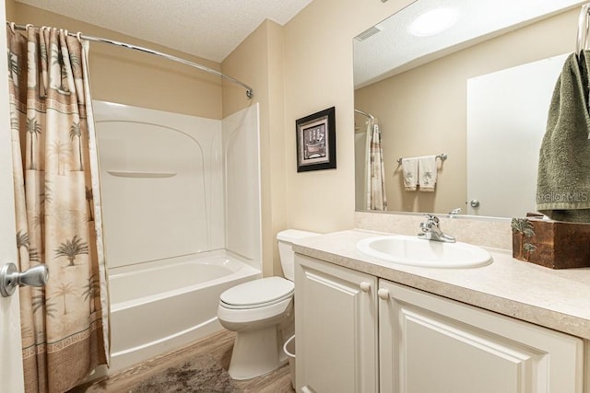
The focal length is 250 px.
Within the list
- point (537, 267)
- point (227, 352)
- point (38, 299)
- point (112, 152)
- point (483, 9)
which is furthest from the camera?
point (112, 152)

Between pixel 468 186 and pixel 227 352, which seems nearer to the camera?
pixel 468 186

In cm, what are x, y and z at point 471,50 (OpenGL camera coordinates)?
(77, 64, -110)

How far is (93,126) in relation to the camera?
1.46 meters

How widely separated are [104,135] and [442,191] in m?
2.58

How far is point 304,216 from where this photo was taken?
1.96 m

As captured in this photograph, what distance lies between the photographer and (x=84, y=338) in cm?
139

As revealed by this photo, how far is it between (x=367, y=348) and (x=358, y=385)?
6.8 inches

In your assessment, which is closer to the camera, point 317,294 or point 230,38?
point 317,294

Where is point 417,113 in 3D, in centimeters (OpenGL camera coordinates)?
(63, 43, -130)

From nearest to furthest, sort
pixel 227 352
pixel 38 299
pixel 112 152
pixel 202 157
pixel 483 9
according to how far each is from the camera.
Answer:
1. pixel 483 9
2. pixel 38 299
3. pixel 227 352
4. pixel 112 152
5. pixel 202 157

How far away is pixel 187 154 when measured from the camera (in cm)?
257

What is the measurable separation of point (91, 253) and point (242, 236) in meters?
1.17

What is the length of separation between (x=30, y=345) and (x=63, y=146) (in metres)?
1.01

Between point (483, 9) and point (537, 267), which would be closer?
point (537, 267)

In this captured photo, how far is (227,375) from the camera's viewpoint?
149 cm

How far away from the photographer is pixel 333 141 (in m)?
1.69

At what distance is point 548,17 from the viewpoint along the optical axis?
0.91 metres

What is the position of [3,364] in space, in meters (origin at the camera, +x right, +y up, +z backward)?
(-0.57, -0.33, -0.49)

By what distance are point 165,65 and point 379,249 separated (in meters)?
2.56

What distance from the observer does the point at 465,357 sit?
0.65 m

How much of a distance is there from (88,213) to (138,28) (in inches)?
65.7

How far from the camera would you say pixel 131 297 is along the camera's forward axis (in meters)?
2.12
